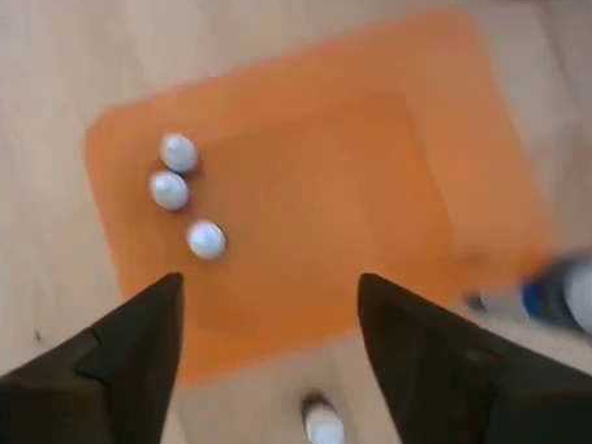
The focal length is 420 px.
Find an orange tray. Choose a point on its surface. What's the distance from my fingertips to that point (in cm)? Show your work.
Where the fingertips would meet: at (279, 300), depth ≈ 10.9 cm
Orange tray: at (362, 176), depth ≈ 24.8 cm
Ahead = object depth − fingertip depth = 24.8 − 10.9 = 13.9 cm
Right of the fingertips ≈ 6.2 cm
Down from the fingertips ≈ -4.9 cm
Straight-line distance = √(ahead² + right² + down²) = √(13.9² + 6.2² + (-4.9)²) = 16.0 cm
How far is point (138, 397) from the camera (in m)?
0.07
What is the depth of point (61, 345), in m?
0.07
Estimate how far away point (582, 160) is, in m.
0.24
